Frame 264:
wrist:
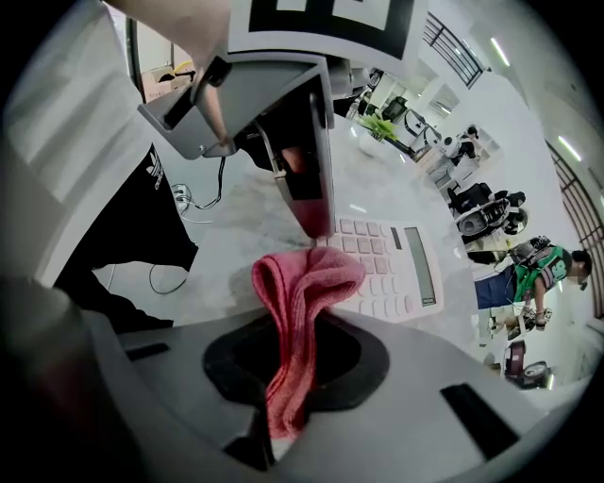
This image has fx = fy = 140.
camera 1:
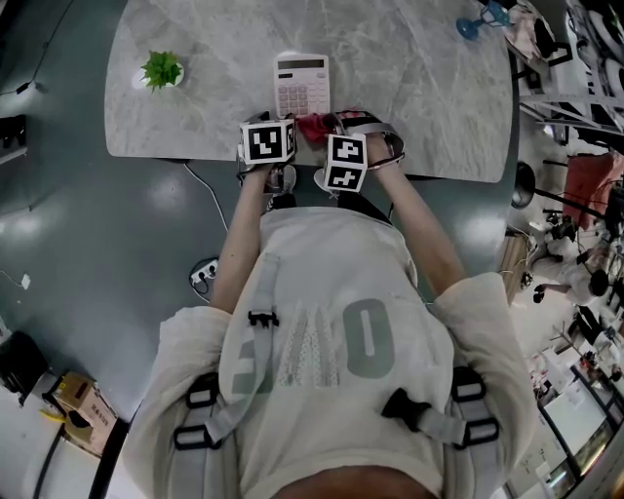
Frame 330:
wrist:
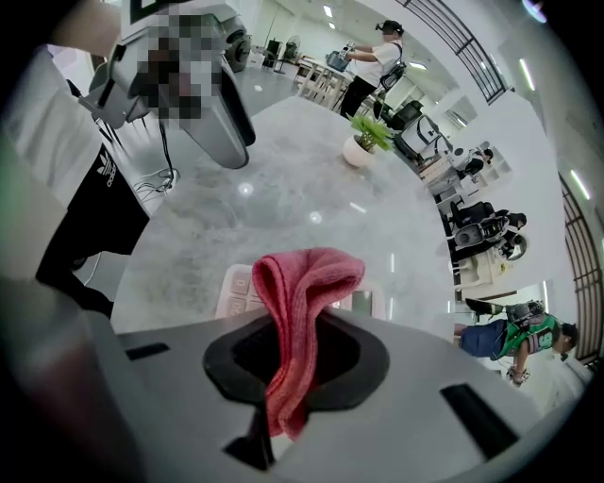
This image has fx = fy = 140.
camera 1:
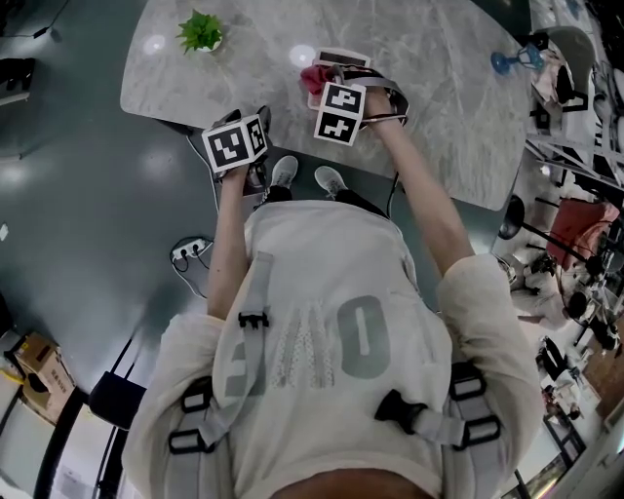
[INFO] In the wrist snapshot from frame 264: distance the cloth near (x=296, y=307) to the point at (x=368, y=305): 8 centimeters.
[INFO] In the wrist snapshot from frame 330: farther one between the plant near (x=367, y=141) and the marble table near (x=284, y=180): The plant.
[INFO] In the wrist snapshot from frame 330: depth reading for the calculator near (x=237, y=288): 11 centimeters.
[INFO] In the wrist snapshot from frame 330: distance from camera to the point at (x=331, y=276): 9 centimeters.
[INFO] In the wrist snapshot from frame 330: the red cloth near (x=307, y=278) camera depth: 9 centimeters.
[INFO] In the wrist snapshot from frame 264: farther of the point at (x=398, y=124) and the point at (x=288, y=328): The point at (x=398, y=124).
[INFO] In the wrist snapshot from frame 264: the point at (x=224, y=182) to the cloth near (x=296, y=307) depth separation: 93 centimeters.
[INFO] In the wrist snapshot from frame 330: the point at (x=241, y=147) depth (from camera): 10 centimeters.
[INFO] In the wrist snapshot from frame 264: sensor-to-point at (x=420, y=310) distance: 12 centimeters.
